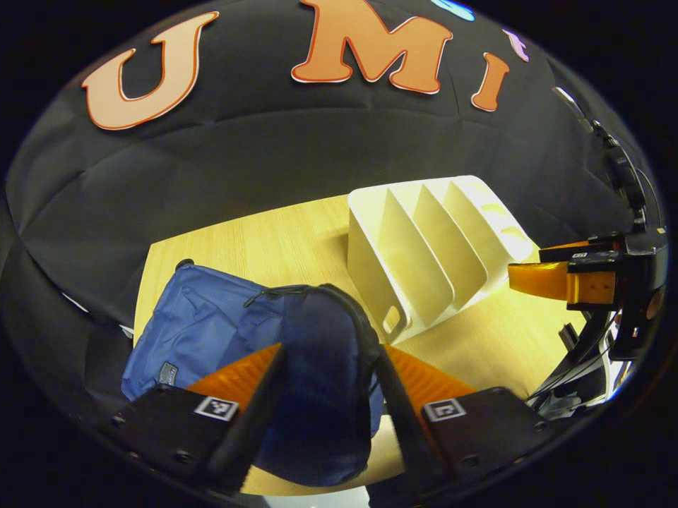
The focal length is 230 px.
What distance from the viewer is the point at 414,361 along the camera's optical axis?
11.2 centimetres

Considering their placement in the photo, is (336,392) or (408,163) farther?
(408,163)

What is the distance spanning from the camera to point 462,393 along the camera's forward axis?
2.81 inches

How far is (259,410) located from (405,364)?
0.08 meters

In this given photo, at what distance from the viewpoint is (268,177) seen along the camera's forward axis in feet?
1.64

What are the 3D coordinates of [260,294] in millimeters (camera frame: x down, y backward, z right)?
(75, -348, -127)

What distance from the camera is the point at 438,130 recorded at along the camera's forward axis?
1.700 feet

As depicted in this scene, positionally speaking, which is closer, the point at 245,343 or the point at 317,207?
the point at 245,343

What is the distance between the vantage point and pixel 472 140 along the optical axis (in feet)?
1.94

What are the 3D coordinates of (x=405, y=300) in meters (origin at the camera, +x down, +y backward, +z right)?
(0.105, -0.433, 0.135)

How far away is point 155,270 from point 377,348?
0.61 metres

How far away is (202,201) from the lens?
479 mm

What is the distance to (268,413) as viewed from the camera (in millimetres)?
72

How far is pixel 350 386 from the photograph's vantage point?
11.2 centimetres

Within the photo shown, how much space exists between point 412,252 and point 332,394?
12.37 inches

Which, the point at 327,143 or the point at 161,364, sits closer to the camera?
the point at 161,364

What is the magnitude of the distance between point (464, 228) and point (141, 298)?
2.612ft
